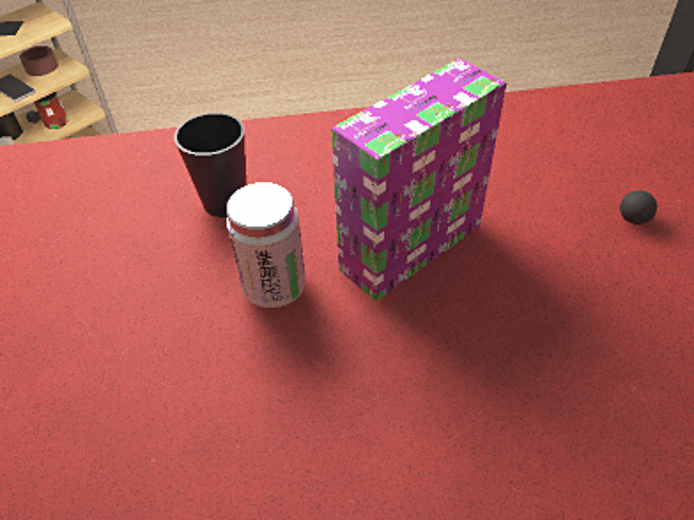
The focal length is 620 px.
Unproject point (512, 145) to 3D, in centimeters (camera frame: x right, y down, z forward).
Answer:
(22.4, -15.5, 84.1)

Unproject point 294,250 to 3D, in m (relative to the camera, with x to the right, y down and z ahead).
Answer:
(-0.052, -0.010, 0.619)

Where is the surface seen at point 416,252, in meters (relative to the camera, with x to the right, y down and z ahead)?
(0.075, -0.009, 0.669)

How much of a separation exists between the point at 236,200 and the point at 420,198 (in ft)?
0.586

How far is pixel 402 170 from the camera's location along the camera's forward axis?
1.835 ft

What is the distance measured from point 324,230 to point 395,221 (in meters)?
0.159

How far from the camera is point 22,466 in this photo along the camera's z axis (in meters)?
0.558

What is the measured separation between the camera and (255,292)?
2.121 ft

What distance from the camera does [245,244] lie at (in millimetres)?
593

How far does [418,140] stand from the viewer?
0.549m

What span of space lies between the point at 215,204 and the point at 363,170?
0.259 m

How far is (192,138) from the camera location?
2.404 ft

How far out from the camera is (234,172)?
28.11 inches

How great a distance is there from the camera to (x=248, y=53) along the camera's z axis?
2591 mm

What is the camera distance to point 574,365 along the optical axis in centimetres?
61.2
